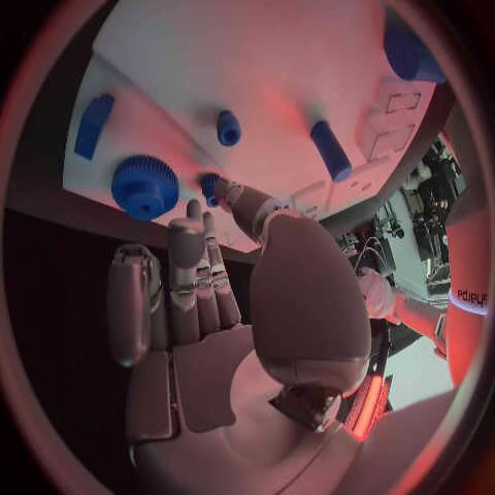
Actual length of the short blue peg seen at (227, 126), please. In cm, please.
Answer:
1.8cm
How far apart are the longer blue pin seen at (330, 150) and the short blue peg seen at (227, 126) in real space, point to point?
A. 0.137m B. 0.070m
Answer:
B. 0.070m
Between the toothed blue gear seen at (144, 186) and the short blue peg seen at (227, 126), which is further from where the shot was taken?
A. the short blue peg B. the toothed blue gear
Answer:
B. the toothed blue gear
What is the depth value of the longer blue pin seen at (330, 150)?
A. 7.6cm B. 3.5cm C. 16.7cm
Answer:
A. 7.6cm
